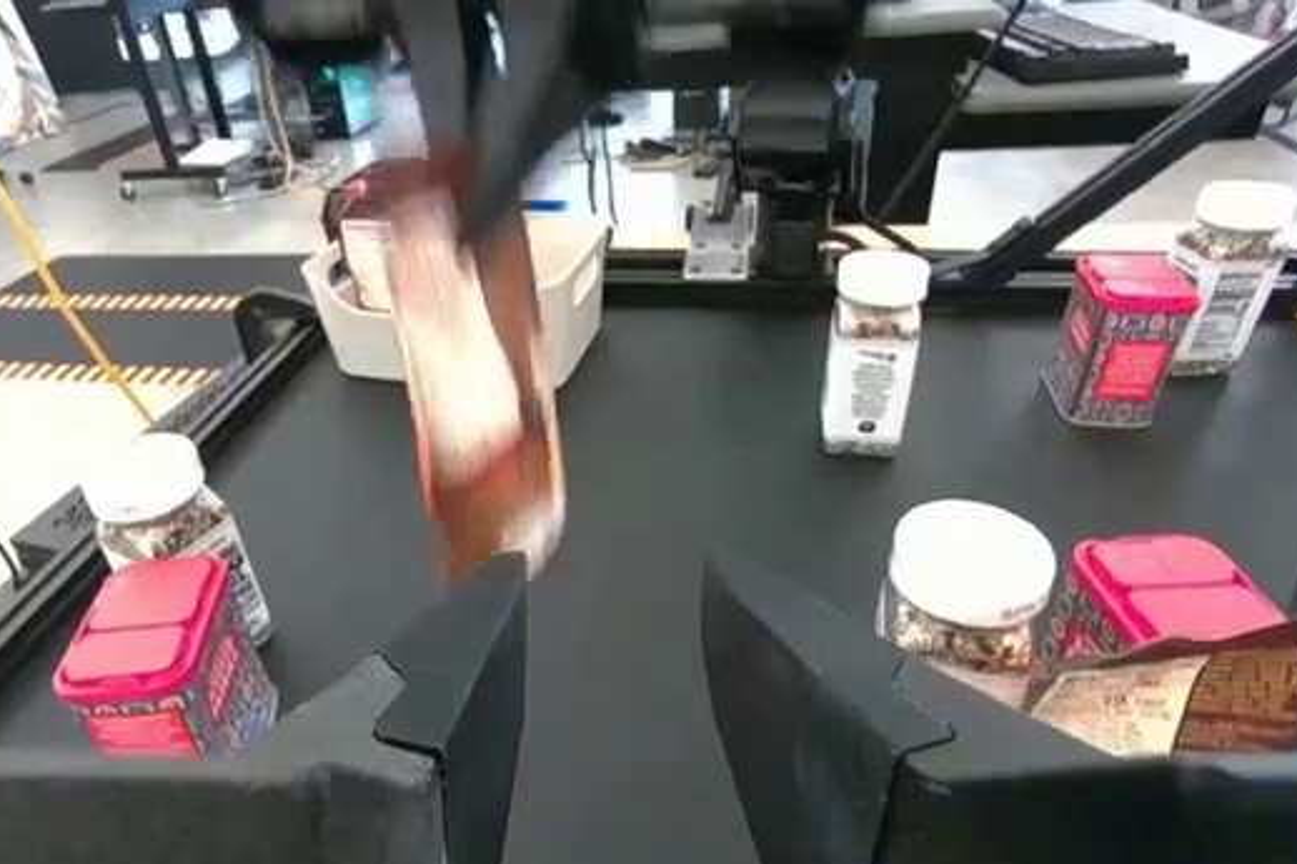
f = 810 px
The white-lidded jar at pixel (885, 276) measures 4.3 cm across.
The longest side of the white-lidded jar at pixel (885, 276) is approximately 11.1 cm.
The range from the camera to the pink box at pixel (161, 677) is 26.7 cm.
